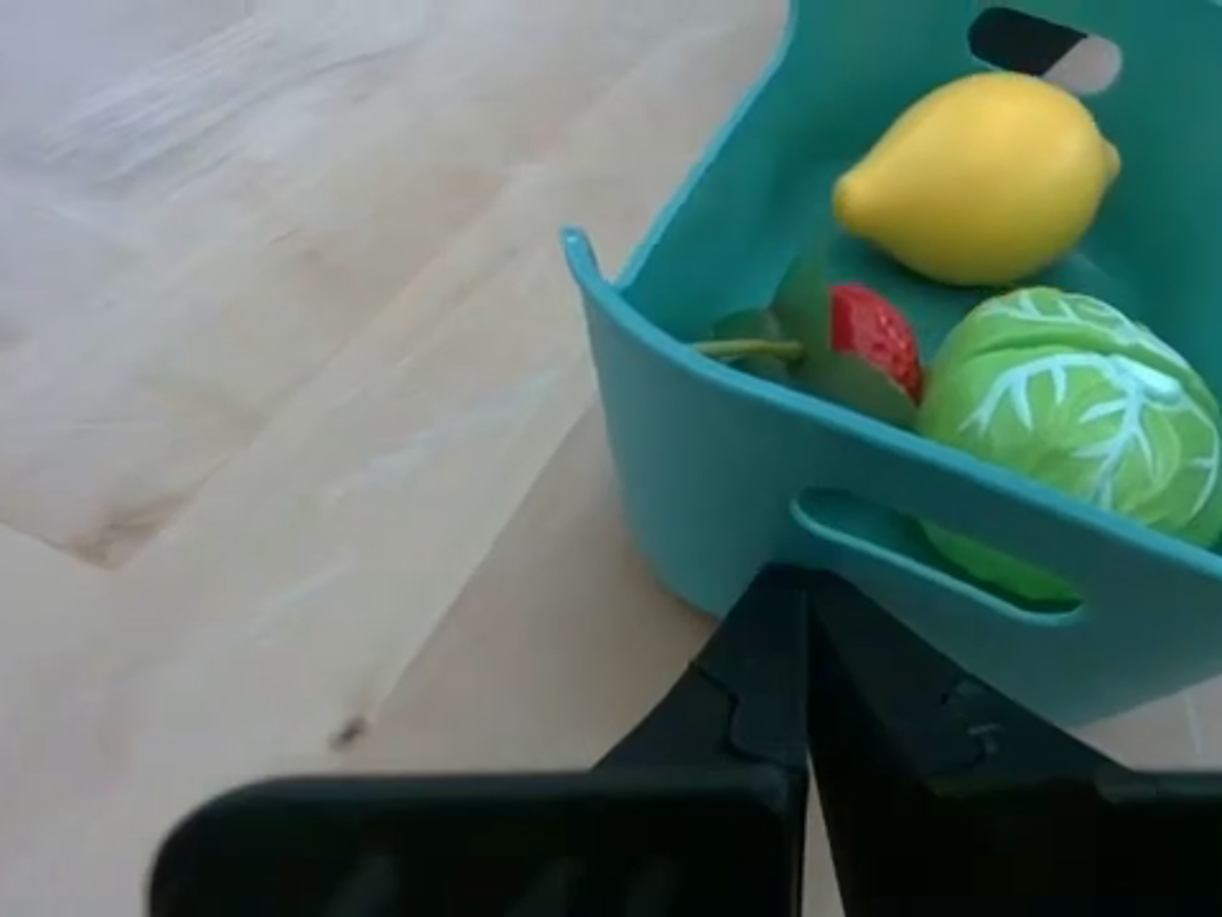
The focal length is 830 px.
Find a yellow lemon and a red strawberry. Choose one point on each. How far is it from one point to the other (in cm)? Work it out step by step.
Yellow lemon: at (978, 177), depth ≈ 16.3 cm
Red strawberry: at (874, 337), depth ≈ 13.3 cm
Gap across the image ≈ 4.5 cm
Depth gap = 16.3 - 13.3 = 3.0 cm
Total distance = sqrt(gap across the image^2 + depth gap^2) = sqrt(4.5^2 + 3.0^2) = 5.4 cm
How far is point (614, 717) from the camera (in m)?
0.120
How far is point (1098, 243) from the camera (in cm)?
18.8
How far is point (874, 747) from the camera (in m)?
0.071
